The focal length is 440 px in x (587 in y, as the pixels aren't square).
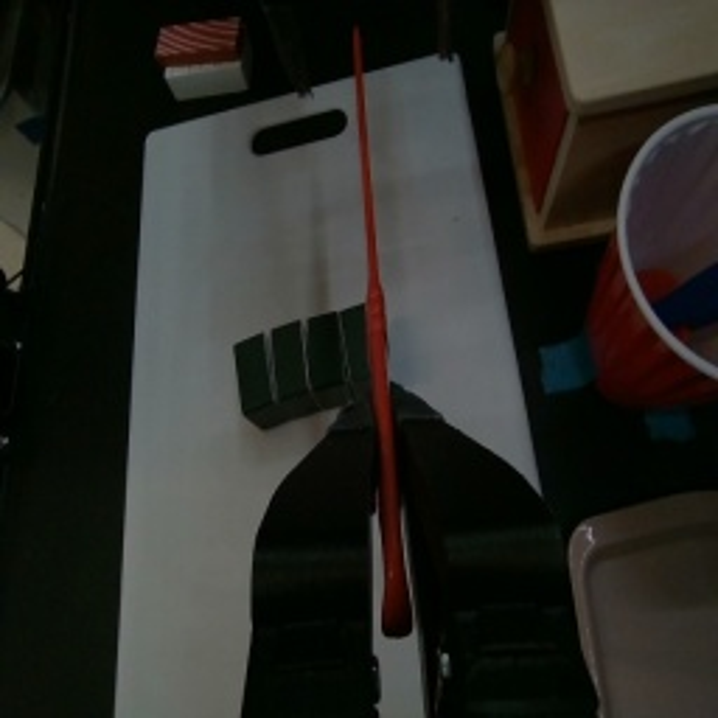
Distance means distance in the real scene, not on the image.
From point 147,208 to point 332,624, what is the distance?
0.367 meters

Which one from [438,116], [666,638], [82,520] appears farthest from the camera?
[438,116]

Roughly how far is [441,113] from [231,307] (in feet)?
0.657

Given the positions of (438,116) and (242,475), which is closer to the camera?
(242,475)

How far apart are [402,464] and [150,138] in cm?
38.1

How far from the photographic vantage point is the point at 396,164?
34.1 cm

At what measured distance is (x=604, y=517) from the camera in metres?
0.251

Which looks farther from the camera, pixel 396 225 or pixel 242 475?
pixel 396 225

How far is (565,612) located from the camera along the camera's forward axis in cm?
7.2

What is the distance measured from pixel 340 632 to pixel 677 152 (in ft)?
0.763

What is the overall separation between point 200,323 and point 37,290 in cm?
15.4

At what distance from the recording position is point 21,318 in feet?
1.167

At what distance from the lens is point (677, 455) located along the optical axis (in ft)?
0.851

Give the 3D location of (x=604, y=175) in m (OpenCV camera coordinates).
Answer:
(0.143, -0.082, 0.257)

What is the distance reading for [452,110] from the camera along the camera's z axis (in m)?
0.347

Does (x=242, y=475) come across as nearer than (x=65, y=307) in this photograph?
Yes

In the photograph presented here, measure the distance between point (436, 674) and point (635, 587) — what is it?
8.07 inches

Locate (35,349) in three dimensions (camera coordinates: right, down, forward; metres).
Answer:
(-0.261, -0.006, 0.346)

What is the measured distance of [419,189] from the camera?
0.332m

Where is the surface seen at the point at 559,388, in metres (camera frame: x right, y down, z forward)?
(0.126, 0.014, 0.280)

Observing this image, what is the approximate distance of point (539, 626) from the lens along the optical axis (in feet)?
0.230

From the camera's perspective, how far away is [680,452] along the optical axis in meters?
0.260

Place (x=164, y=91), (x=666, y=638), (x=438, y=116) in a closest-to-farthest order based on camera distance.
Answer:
1. (x=666, y=638)
2. (x=438, y=116)
3. (x=164, y=91)
